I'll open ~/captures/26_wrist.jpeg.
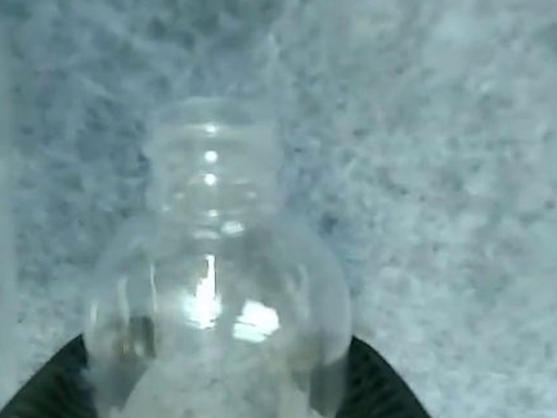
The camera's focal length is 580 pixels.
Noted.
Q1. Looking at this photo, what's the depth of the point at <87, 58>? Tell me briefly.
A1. I'd estimate 9.8 centimeters.

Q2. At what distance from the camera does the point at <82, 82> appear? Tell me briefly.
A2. It's 10.0 centimeters away.

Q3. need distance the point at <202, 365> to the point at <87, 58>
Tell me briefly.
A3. Close to 6.1 centimeters.

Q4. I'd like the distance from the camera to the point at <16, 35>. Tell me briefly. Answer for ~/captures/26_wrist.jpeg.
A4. About 9.7 centimeters.

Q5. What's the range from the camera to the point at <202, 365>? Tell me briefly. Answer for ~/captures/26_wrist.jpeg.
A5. About 11.2 centimeters.

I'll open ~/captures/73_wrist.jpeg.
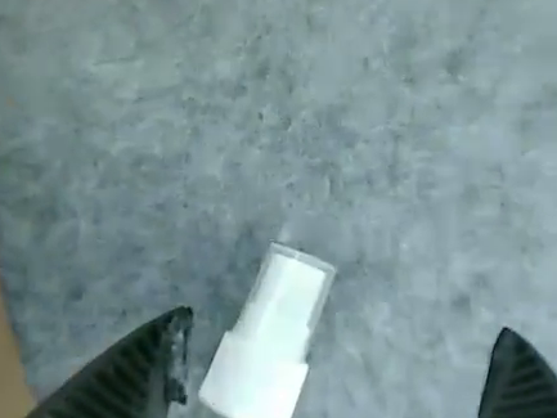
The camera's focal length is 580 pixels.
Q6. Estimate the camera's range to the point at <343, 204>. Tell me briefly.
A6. About 16.6 centimeters from the camera.

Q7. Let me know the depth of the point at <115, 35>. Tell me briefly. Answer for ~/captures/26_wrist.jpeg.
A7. About 9.6 centimeters from the camera.

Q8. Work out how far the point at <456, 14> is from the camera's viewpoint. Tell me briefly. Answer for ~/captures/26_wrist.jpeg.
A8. Roughly 9.3 centimeters from the viewpoint.

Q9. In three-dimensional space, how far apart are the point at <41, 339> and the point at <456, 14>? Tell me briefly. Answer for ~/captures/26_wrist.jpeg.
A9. Estimated: 10.4 centimeters.

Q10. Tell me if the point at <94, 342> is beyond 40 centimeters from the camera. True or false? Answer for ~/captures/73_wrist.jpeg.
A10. false

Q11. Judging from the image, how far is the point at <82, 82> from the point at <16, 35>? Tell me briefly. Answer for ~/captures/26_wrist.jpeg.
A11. It comes to 1.3 centimeters.

